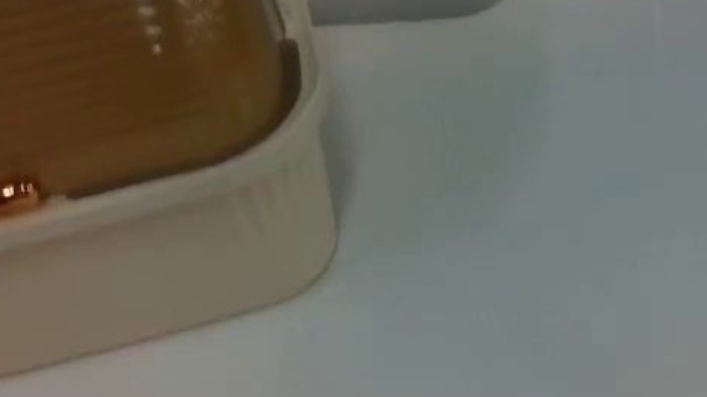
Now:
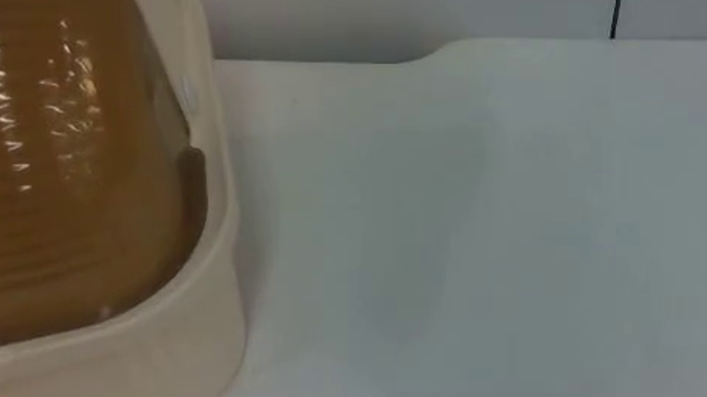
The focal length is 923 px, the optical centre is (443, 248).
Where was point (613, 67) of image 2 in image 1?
[657, 6]
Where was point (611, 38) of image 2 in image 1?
out of view
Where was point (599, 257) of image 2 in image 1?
[650, 153]
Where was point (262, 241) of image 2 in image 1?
[346, 157]
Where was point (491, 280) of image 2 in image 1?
[551, 176]
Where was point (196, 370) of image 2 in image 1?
[294, 235]
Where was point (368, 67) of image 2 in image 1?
[435, 21]
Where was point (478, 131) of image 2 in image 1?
[535, 63]
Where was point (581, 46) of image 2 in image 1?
out of view
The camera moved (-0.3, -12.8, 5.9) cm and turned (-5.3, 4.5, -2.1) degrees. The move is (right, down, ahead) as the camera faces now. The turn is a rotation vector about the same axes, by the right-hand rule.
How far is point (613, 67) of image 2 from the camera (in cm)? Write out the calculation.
Match in image 1: (657, 6)
Lens distortion: small
With the camera's turn undone = (657, 6) rotated by (5.3, -4.5, 2.1) degrees = (597, -76)
Parallax in y = -76 - 67 = -143 px
Pixels from centre = -76 - 248 = -324 px
Depth = (focal length · move down - pixels from centre · move ahead) / parallax = (923 · (-12.8) - (-324) · 5.9) / (-143) = (-11814.4 - (-1911.6)) / (-143) = -9902.8 / (-143) = 69.3 cm
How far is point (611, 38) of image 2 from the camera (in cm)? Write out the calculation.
Match in image 1: out of view, so can't triangulate
Depth ≈ 70.7 cm
